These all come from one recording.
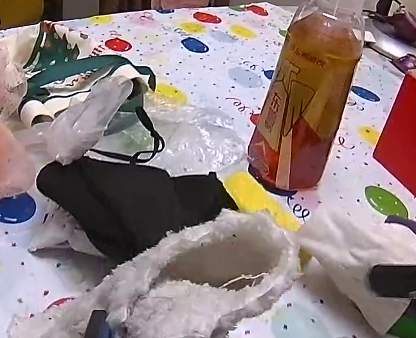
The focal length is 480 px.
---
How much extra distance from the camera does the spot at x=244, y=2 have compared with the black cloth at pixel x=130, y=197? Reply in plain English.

100.6 centimeters more distance.

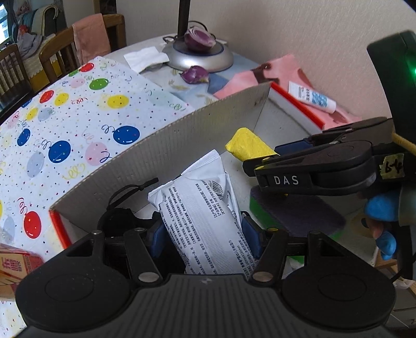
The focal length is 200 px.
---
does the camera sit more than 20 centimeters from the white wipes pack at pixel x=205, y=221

No.

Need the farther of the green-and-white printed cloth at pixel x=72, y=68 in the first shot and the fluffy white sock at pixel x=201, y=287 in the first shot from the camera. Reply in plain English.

The farther one is the green-and-white printed cloth.

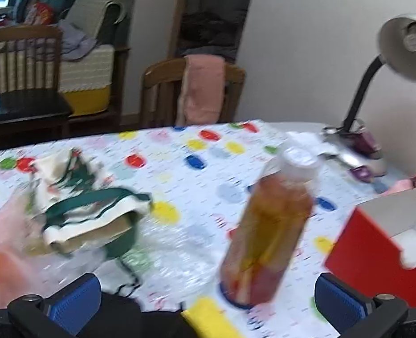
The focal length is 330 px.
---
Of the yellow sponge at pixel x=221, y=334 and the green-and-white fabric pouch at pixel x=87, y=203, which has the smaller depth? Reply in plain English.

The closer one is the yellow sponge.

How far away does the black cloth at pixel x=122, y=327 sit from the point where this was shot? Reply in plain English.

That's 23.2 centimeters.

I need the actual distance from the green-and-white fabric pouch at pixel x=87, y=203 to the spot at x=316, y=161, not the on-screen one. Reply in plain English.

Approximately 24.5 centimeters.

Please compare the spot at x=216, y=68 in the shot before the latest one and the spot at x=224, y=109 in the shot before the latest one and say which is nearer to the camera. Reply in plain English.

The spot at x=224, y=109 in the shot before the latest one is closer.

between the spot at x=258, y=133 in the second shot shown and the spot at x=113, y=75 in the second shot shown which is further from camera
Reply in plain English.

Looks like the spot at x=113, y=75 in the second shot shown.

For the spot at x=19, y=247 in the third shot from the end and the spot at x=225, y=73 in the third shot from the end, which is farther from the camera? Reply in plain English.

The spot at x=225, y=73 in the third shot from the end is deeper.

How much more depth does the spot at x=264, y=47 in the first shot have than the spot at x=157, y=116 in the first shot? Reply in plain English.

Something like 21.1 centimeters.

